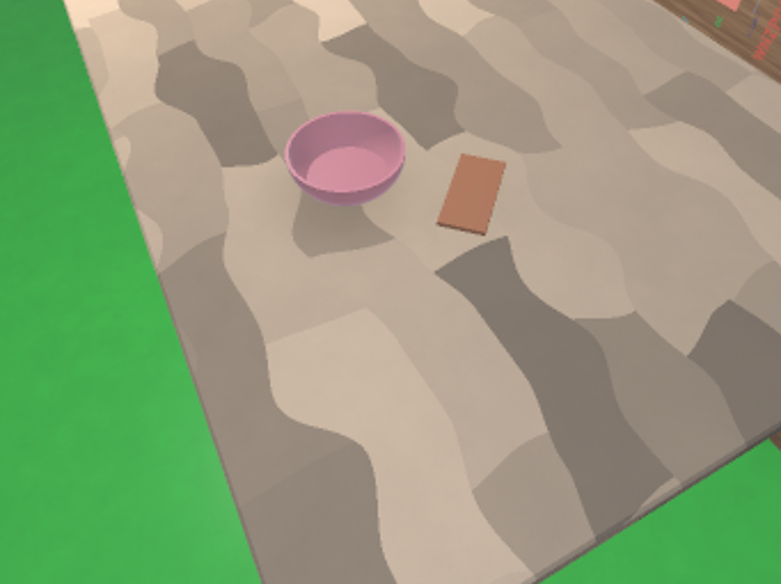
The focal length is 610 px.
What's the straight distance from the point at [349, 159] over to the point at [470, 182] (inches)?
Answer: 3.5
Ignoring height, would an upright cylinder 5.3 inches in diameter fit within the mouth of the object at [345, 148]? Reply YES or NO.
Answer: NO.
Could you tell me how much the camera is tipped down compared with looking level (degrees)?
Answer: 55
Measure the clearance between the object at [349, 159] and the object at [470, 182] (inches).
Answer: 1.4
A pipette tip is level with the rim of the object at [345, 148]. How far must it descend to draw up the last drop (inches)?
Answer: 0.9
